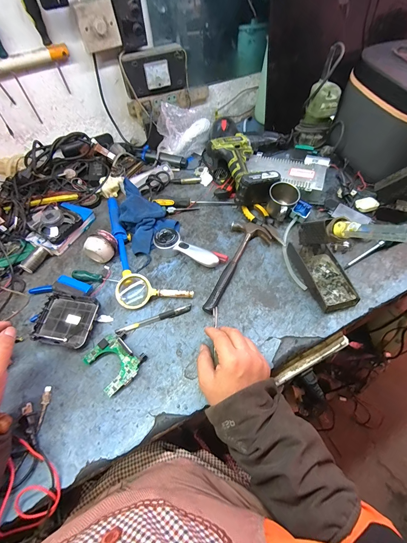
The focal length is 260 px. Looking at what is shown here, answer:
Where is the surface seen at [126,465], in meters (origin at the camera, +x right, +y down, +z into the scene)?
(-0.123, 0.310, 0.420)

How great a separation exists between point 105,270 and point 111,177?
0.304m

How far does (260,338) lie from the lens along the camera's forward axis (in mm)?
467

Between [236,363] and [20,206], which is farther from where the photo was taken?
[20,206]

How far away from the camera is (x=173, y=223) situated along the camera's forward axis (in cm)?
66.5

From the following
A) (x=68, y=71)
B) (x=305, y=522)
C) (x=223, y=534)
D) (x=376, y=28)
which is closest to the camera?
(x=223, y=534)

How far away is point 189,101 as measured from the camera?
32.85 inches

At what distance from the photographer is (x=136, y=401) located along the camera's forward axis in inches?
16.41

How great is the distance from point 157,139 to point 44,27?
336 millimetres

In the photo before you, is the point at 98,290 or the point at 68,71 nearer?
the point at 98,290

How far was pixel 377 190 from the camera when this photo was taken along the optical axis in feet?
1.993

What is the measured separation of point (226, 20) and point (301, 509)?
110.3 centimetres

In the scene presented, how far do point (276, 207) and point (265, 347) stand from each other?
34.6 centimetres

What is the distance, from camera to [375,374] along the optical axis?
1107 millimetres

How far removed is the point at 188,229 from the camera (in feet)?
2.152

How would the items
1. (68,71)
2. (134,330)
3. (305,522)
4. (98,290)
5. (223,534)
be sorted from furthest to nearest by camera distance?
(68,71), (98,290), (134,330), (305,522), (223,534)

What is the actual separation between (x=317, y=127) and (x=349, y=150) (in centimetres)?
11.2

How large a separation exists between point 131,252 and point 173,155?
0.391m

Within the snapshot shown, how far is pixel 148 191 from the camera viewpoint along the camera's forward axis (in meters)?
0.742

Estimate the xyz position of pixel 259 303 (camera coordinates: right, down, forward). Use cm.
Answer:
(11.0, 6.1, 51.2)

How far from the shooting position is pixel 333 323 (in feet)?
1.552

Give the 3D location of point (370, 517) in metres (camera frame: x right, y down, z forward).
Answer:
(0.198, 0.291, 0.311)

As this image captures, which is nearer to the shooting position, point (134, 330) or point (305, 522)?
point (305, 522)
